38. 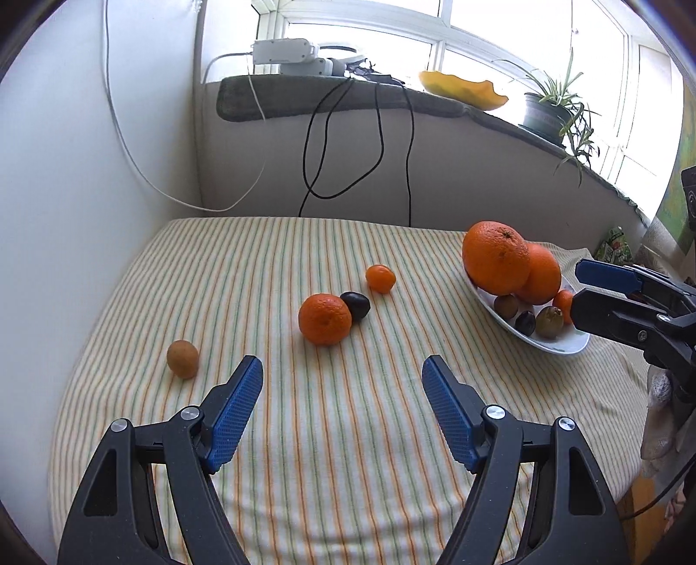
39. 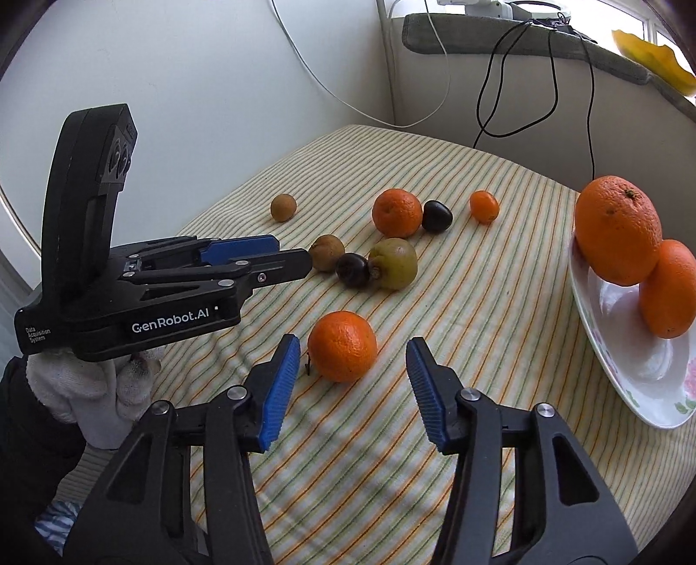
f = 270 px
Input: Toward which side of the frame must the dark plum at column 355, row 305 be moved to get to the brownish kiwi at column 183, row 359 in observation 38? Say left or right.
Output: left
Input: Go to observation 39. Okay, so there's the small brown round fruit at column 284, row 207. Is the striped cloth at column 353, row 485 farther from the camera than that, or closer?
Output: closer
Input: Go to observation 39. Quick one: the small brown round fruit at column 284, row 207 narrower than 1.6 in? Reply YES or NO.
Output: YES
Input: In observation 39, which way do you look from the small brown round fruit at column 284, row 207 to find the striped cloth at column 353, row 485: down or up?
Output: down
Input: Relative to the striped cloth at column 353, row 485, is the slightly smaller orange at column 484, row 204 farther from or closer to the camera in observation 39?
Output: farther
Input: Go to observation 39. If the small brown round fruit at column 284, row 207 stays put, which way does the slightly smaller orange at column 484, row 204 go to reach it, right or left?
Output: left
